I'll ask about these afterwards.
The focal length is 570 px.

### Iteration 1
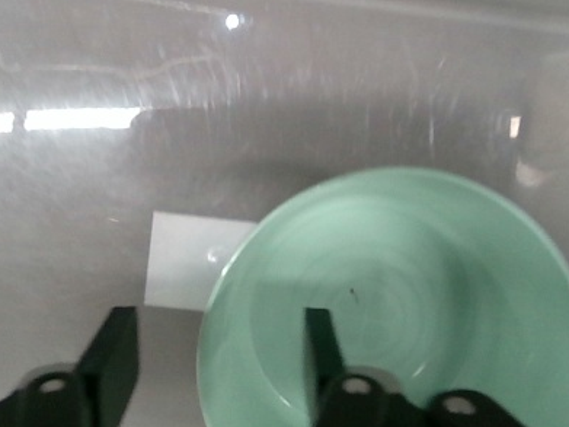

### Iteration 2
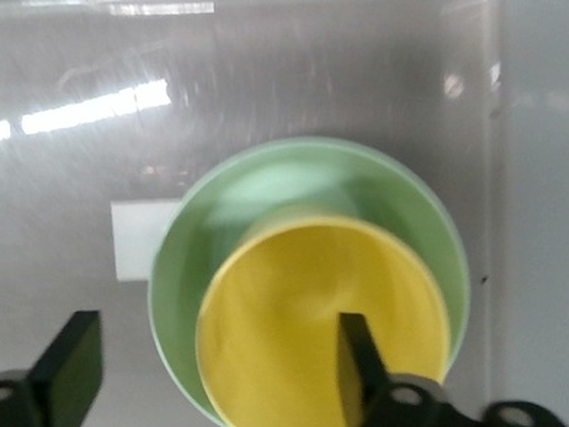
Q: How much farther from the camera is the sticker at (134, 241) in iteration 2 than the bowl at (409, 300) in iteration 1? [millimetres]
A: 40 mm
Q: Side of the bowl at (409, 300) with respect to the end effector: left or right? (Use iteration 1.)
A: Right
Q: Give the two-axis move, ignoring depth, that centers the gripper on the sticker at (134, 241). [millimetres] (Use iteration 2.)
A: 44 mm to the left and 10 mm up
